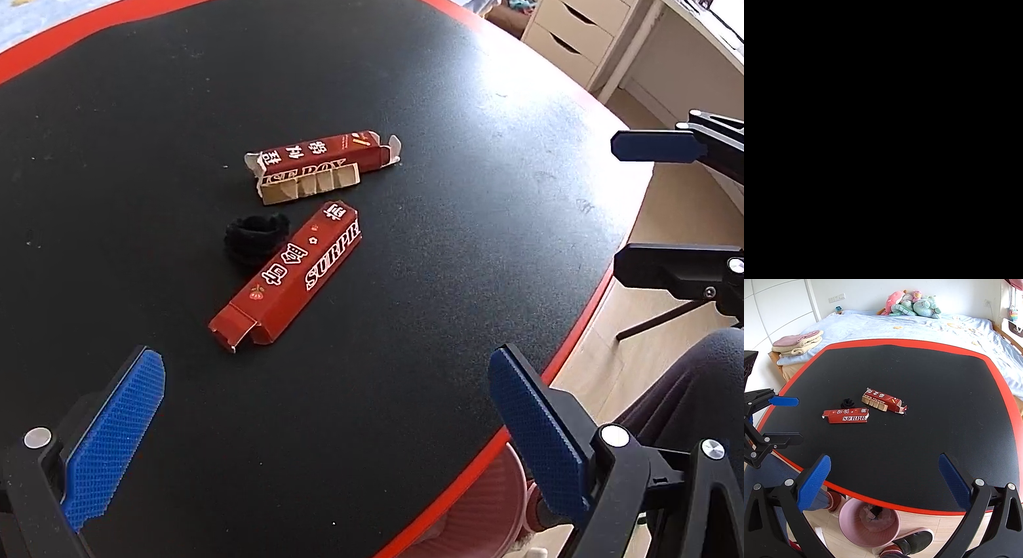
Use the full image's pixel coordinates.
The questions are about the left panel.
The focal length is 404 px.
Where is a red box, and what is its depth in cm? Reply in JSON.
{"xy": [290, 281], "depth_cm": 18.2}
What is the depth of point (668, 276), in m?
0.10
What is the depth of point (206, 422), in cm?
15.5
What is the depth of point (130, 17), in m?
0.33
